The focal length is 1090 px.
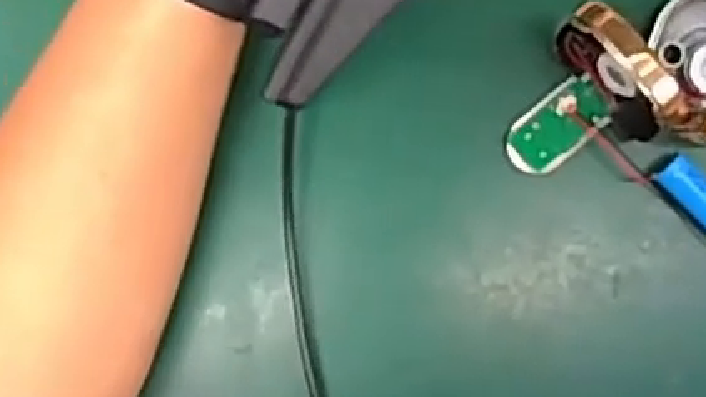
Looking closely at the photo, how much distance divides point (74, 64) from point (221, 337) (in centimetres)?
12.8

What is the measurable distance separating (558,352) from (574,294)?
23mm

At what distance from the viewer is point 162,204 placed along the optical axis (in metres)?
0.334

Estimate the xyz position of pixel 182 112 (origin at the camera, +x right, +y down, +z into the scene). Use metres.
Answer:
(-0.050, -0.026, 0.326)

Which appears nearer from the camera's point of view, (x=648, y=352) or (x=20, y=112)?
(x=20, y=112)

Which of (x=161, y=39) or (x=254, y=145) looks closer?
(x=161, y=39)

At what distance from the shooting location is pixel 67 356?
0.327m

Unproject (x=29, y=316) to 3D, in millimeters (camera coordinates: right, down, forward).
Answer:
(-93, 34, 321)

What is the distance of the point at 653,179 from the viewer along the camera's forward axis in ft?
1.320

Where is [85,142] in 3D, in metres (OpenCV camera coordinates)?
(-0.076, -0.016, 0.317)

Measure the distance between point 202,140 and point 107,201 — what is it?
1.44 inches

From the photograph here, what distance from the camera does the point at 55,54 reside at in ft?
1.075

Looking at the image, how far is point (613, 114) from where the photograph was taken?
15.63 inches

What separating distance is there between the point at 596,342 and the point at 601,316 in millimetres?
10

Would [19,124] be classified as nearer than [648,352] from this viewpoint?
Yes

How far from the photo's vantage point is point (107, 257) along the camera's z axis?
326 millimetres

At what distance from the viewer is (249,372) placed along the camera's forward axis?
40.6 cm

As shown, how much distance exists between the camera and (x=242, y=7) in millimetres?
313

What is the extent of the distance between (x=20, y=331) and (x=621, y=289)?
215mm

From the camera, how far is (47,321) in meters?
0.322

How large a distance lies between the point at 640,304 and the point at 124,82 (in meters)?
0.211
